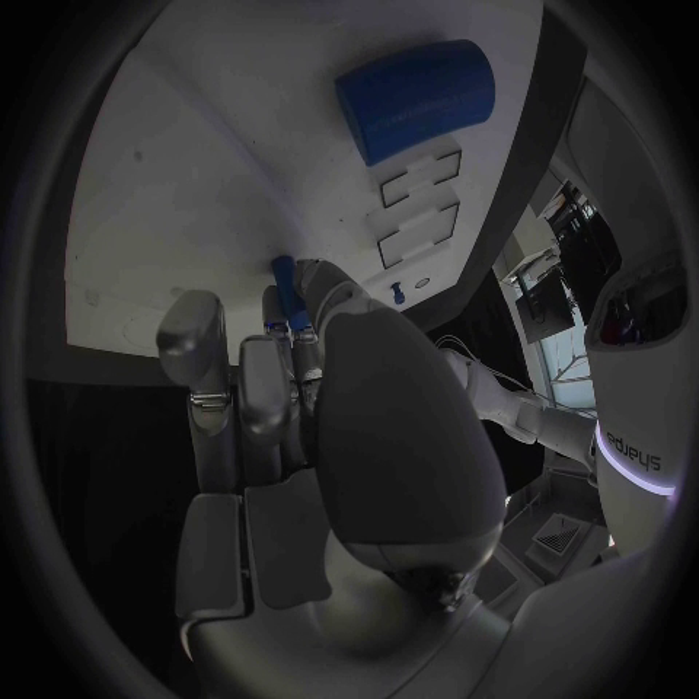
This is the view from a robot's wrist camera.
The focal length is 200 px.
how far apart the spot at (262, 255) and the spot at (280, 309)
I need it in cm. Round it.

3

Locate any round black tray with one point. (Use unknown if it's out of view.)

unknown

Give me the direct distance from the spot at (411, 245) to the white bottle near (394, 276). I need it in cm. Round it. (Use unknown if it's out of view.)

unknown

The spot at (300, 160) is how far from the camera in cm? Round it.

8

